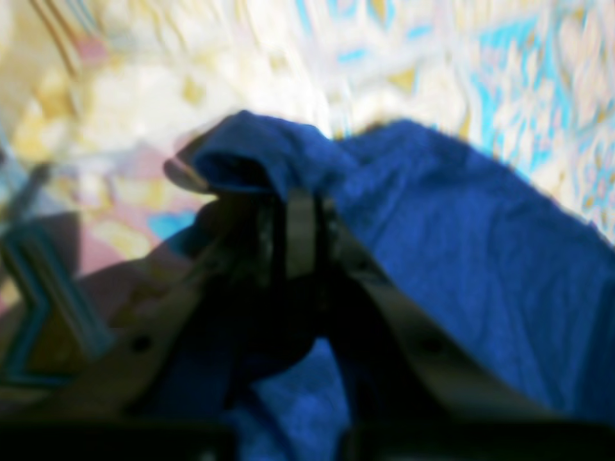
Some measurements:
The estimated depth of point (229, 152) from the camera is 10.5 centimeters.
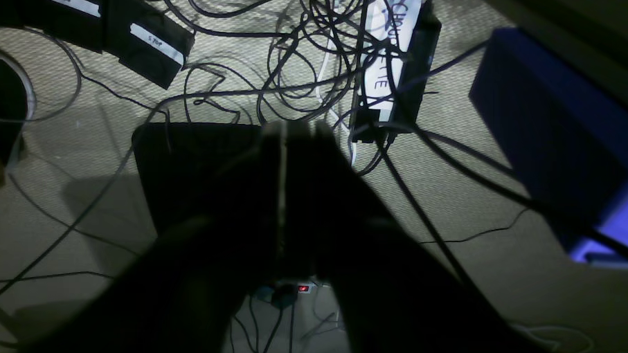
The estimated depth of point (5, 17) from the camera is 58.9 centimeters.
